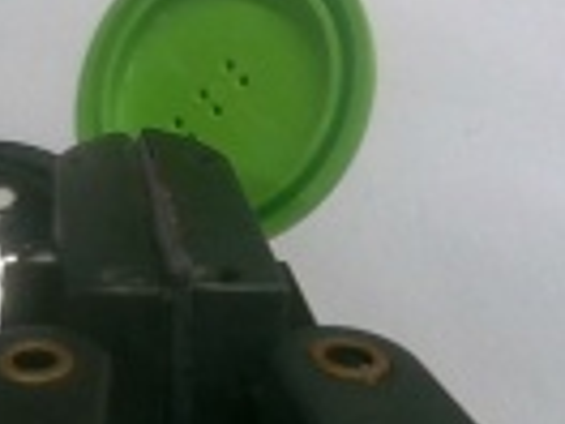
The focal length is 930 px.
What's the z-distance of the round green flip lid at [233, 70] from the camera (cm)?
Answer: Around 12.5 centimetres.
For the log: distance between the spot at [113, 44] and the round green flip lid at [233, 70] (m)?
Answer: Around 0.017 metres.
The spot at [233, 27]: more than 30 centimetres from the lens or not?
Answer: No.
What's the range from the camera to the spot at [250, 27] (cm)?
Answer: Around 12.3 centimetres.
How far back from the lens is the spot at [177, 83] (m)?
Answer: Around 0.127 metres.
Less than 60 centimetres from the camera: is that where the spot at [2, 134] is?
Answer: Yes.
